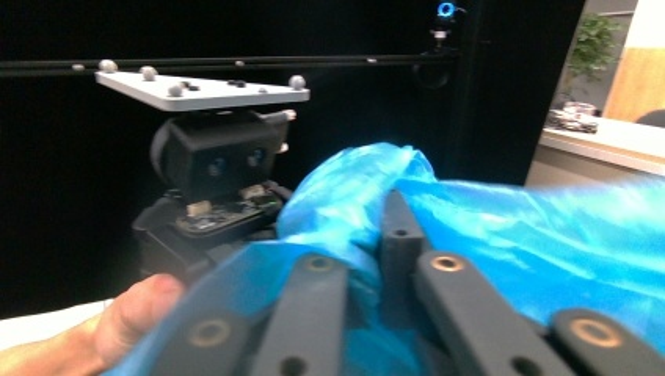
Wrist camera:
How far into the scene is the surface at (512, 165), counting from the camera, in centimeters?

145.9 cm

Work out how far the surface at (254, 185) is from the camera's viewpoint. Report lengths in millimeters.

169 mm

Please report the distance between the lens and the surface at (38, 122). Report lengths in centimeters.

106.9 cm

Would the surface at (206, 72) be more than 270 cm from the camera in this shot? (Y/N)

N

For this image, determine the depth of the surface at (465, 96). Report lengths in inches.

59.8 in

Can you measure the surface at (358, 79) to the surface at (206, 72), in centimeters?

61.1 cm

